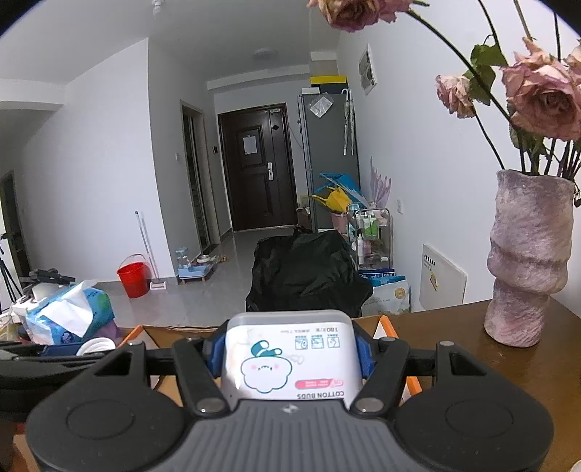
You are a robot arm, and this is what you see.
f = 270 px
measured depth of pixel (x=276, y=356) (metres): 0.10
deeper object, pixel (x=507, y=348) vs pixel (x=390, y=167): pixel (x=390, y=167)
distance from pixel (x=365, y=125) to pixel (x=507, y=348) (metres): 2.24
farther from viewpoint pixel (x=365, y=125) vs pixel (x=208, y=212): pixel (x=208, y=212)
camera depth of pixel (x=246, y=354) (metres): 0.10
